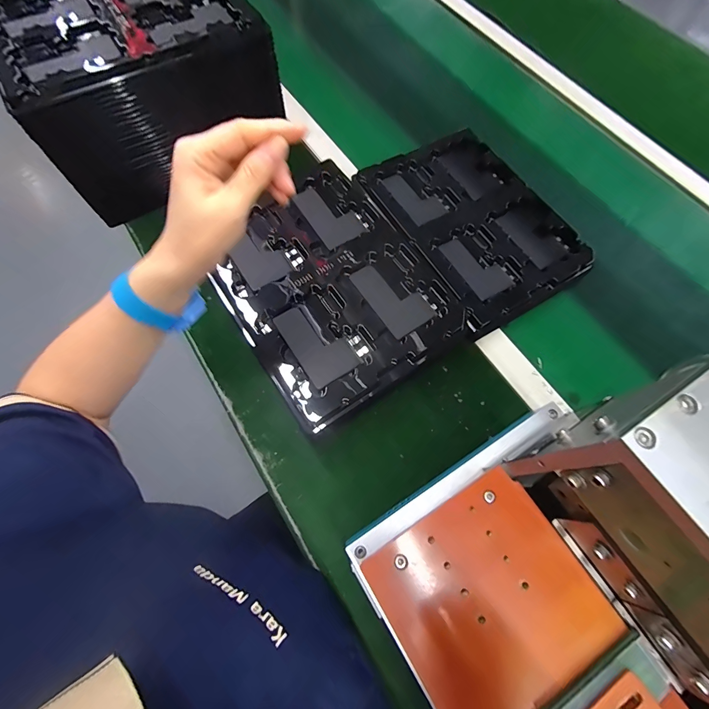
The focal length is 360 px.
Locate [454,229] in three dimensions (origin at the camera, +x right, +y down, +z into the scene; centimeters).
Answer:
(13.5, -16.9, 47.8)

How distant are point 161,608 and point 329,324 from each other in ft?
0.875

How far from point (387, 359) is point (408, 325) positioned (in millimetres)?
47

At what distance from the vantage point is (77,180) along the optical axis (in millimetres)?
448

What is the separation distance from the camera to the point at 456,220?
0.487 metres

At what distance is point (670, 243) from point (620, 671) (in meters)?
0.549

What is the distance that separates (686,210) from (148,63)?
746 mm

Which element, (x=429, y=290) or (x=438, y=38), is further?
(x=438, y=38)

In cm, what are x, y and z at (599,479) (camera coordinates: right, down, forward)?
(13.1, 6.7, 19.0)

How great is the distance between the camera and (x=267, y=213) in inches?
17.13

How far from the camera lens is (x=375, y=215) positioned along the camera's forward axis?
437mm

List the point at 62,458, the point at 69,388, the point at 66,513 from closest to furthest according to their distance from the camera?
the point at 66,513 < the point at 62,458 < the point at 69,388

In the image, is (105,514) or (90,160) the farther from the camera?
(90,160)

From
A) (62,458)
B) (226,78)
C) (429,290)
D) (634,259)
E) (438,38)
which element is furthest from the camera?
(438,38)

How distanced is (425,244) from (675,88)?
27.58 inches

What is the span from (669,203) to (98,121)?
30.60 inches

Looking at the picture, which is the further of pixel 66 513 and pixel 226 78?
pixel 226 78

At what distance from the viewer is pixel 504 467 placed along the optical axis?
0.288 m

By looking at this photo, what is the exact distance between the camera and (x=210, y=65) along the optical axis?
427 mm

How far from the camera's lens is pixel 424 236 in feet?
1.543

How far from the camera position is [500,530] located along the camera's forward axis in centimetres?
27.1

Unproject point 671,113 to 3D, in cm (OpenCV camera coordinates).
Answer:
(63.4, -48.3, 71.1)

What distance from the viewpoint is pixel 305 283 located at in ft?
1.305
